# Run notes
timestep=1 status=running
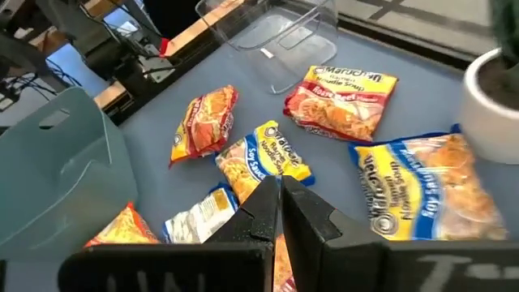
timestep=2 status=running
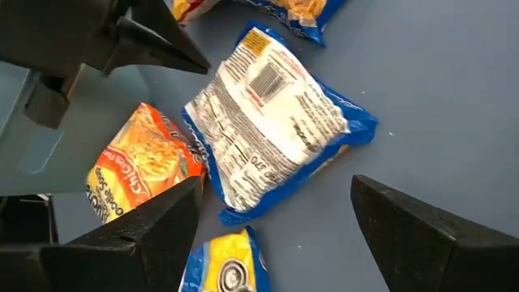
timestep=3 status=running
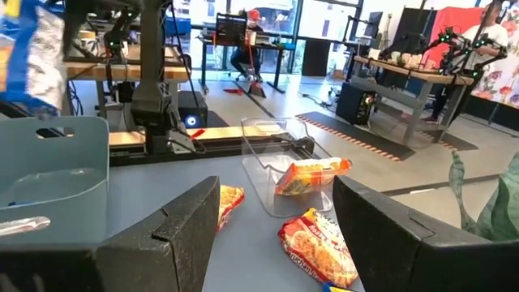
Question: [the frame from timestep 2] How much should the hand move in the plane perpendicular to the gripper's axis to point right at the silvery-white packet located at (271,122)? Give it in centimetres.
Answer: 0 centimetres to the left / 1 centimetre up.

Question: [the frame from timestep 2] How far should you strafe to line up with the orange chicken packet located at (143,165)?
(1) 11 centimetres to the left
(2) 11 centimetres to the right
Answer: (1) 11 centimetres to the left

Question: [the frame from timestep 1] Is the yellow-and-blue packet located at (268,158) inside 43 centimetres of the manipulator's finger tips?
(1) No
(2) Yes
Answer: (2) Yes

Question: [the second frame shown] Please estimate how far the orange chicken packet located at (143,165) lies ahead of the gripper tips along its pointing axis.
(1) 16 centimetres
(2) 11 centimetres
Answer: (2) 11 centimetres

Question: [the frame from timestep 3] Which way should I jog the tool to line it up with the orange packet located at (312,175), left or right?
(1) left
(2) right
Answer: (2) right

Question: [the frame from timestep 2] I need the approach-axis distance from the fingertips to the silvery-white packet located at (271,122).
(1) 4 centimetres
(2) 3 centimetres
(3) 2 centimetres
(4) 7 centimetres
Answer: (4) 7 centimetres

